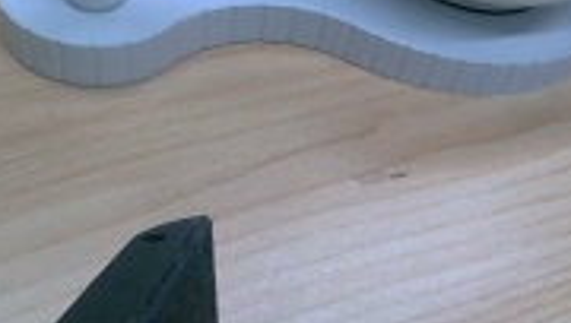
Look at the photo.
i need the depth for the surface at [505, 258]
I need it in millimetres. Depth: 205 millimetres.
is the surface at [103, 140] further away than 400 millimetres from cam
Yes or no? No
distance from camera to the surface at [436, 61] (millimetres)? 241 millimetres or so.
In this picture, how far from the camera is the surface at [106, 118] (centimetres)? That's 21.7 centimetres.
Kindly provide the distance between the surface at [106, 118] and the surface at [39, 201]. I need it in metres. 0.035 metres
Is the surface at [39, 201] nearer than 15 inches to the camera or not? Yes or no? Yes
